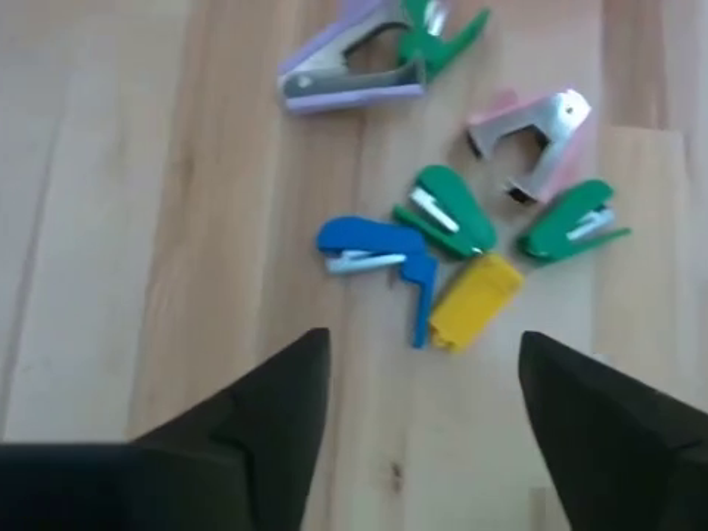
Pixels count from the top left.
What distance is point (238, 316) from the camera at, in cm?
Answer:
~18.7 cm
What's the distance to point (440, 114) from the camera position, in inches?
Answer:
~7.7 in
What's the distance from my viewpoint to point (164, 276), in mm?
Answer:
~189 mm
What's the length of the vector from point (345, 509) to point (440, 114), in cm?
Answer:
~15.9 cm
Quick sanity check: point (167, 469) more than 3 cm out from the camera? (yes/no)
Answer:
yes
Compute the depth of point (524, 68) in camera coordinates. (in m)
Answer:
~0.199 m
